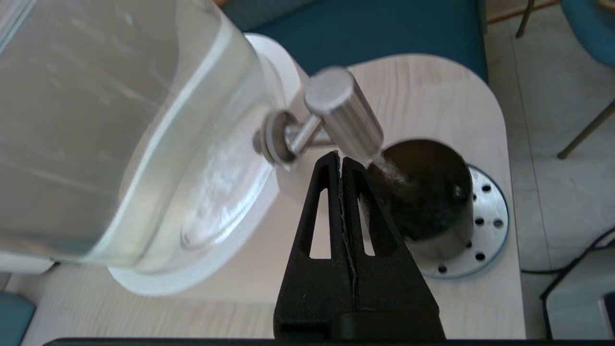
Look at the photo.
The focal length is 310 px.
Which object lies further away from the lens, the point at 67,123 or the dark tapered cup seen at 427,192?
the dark tapered cup seen at 427,192
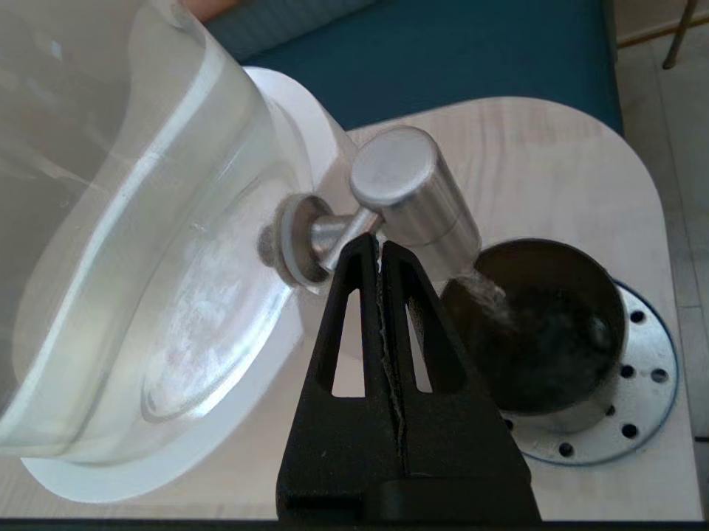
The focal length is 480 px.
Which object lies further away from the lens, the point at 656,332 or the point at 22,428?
the point at 656,332
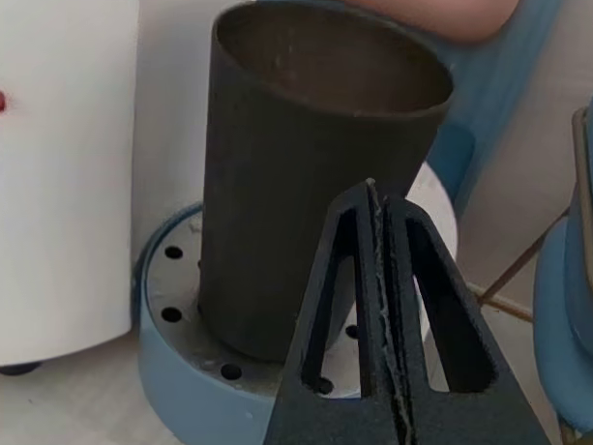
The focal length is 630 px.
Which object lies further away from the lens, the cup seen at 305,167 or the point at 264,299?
the point at 264,299
